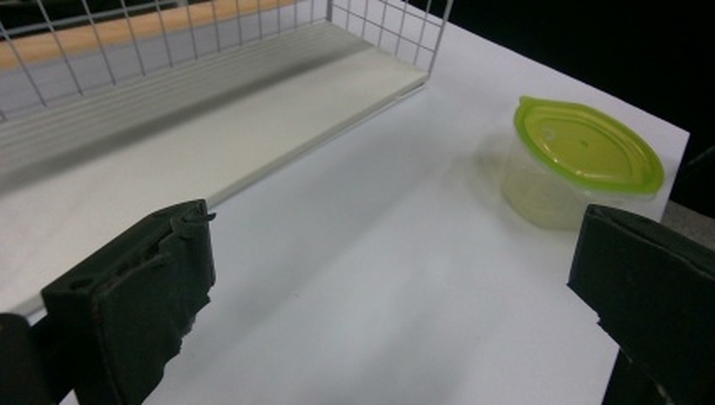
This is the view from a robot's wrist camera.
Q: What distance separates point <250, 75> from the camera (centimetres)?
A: 34.2
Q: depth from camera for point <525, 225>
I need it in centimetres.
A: 28.3
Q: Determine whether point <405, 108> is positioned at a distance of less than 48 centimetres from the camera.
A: Yes
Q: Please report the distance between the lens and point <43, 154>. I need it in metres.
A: 0.243
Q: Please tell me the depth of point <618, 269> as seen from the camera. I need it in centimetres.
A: 7.5
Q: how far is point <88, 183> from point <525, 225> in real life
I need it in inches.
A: 12.1
